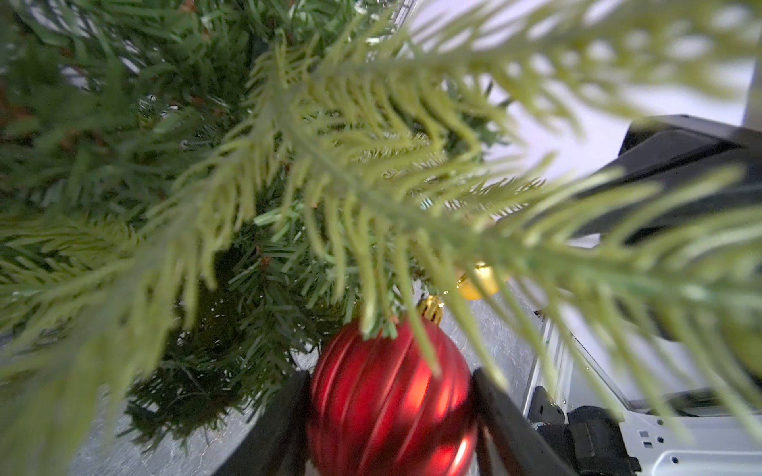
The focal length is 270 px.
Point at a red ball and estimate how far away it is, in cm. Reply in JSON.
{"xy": [393, 420], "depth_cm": 6.3}
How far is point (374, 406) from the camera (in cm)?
6.4
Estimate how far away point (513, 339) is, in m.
0.555
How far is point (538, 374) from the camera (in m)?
0.537
